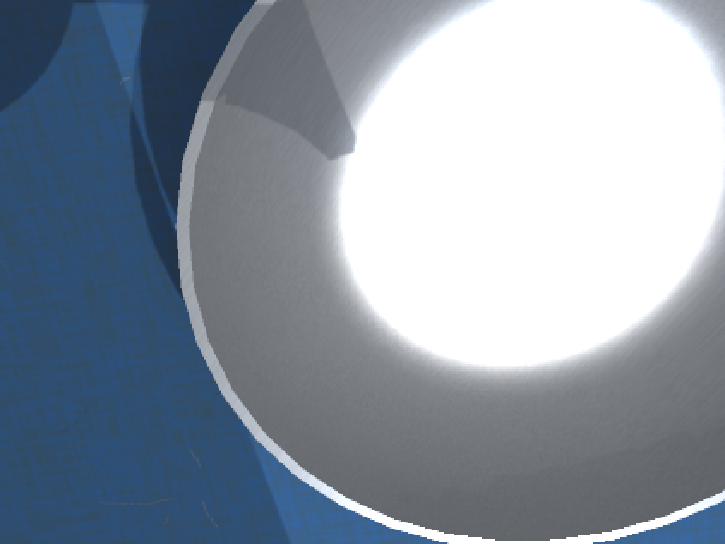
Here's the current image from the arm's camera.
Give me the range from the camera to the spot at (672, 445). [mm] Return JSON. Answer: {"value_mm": 256}
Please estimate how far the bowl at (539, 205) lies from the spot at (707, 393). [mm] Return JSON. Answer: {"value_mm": 72}
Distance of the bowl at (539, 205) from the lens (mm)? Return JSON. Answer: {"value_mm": 244}
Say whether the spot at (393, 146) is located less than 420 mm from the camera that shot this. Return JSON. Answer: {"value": true}
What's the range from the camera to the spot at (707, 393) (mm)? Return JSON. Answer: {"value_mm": 255}
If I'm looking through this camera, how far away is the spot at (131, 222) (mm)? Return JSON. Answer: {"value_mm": 244}
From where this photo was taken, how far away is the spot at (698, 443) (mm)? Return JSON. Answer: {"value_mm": 254}
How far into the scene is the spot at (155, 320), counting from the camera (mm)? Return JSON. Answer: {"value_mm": 257}
